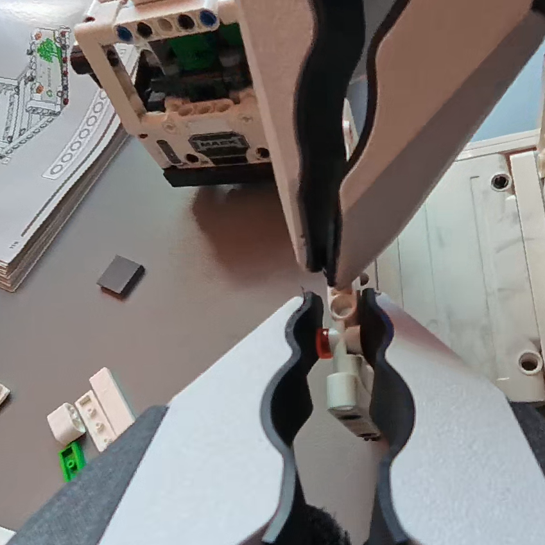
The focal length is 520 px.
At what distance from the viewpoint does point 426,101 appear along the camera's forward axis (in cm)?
9.3

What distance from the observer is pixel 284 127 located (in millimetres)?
110

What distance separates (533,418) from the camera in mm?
83

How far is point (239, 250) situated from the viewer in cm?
22.3

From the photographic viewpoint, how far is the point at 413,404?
90 mm

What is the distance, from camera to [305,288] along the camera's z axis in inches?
7.84

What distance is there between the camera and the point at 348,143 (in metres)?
0.160
